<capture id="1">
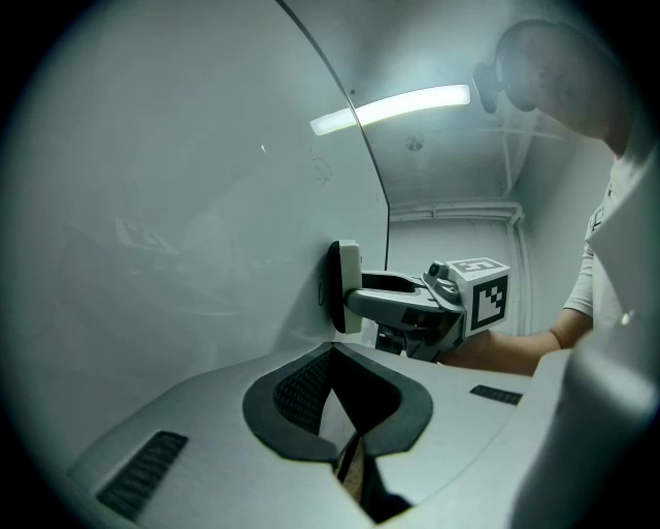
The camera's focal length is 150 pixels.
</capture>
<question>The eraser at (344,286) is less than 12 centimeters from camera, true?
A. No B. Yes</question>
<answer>A.</answer>
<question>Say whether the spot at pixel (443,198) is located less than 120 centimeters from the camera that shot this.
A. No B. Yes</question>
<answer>A.</answer>
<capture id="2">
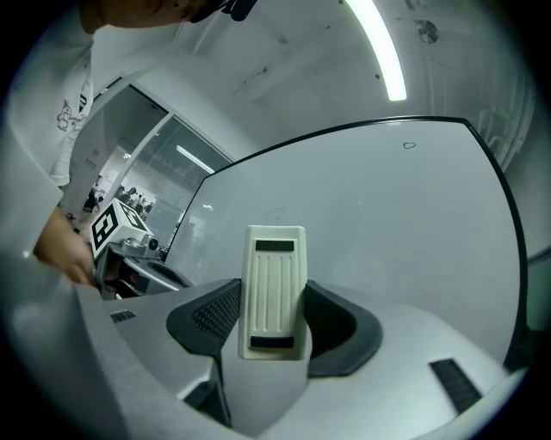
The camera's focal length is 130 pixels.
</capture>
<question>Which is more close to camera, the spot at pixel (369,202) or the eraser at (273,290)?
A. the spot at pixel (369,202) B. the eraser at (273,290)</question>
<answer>B.</answer>
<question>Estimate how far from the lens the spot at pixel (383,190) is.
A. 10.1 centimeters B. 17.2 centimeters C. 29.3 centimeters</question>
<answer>B.</answer>
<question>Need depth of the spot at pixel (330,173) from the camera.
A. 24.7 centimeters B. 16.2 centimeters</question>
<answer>A.</answer>
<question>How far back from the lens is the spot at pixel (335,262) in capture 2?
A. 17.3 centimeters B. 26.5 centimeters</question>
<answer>A.</answer>
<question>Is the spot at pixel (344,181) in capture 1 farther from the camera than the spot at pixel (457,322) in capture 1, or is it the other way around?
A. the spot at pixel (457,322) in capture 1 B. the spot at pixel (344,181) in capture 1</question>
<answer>B.</answer>
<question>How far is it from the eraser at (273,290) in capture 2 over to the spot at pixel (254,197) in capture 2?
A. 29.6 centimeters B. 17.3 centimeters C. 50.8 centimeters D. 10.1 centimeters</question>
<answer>A.</answer>
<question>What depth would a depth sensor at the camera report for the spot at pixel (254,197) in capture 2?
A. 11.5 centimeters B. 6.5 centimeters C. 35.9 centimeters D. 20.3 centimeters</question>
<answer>C.</answer>
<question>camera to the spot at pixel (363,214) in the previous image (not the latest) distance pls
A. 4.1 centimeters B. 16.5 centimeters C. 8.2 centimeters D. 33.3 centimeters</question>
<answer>D.</answer>
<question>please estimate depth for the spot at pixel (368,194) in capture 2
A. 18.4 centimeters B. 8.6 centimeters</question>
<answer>A.</answer>
